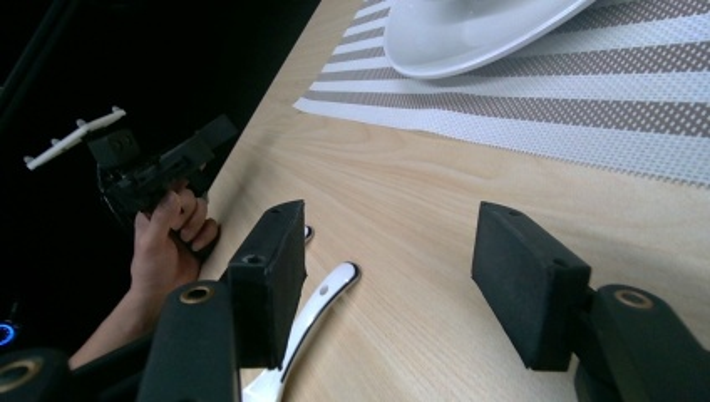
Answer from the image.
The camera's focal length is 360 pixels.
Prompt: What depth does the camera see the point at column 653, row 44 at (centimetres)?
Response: That's 12.8 cm.

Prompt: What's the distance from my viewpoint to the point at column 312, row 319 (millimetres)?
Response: The camera is 188 mm from the point at column 312, row 319.

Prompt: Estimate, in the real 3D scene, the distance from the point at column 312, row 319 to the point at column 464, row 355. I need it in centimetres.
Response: My estimate is 8.4 cm.

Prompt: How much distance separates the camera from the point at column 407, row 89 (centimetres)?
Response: The depth is 24.2 cm.

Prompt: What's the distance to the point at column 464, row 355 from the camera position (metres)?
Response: Roughly 0.131 m from the viewpoint.

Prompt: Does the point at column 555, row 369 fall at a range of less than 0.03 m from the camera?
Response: No

